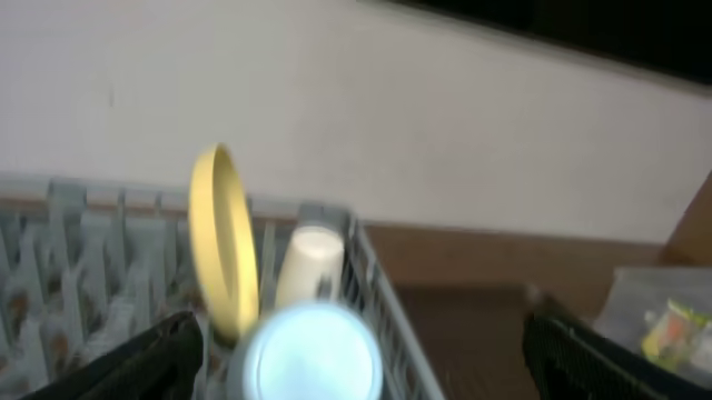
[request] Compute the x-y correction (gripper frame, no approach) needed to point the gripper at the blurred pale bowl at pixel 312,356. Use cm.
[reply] left by 3.1; down by 13.1
